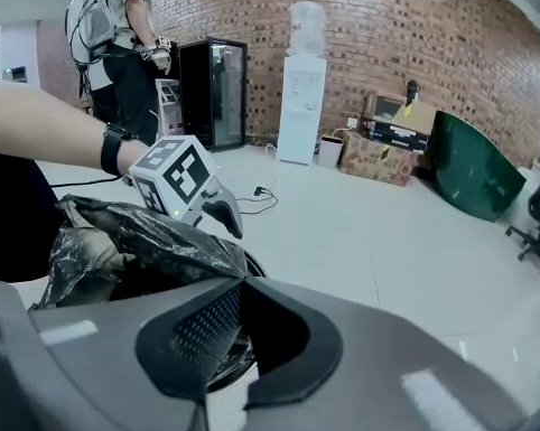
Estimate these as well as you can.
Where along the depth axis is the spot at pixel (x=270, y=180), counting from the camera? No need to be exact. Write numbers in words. One hundred thirteen centimetres.
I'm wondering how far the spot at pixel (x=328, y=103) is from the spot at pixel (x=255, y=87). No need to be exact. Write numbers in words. Seventy-four centimetres.
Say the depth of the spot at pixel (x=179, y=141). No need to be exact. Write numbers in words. Sixteen centimetres.
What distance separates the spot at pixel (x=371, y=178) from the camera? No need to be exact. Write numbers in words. One hundred thirty-two centimetres.
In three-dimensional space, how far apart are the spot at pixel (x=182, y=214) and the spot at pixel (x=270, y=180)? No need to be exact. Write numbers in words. Ninety-nine centimetres.
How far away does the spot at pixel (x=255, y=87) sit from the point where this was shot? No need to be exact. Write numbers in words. One hundred forty-two centimetres.
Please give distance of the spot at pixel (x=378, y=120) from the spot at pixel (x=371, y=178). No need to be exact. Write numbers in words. Forty-seven centimetres.
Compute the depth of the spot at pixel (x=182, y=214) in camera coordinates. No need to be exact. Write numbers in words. Eighteen centimetres.
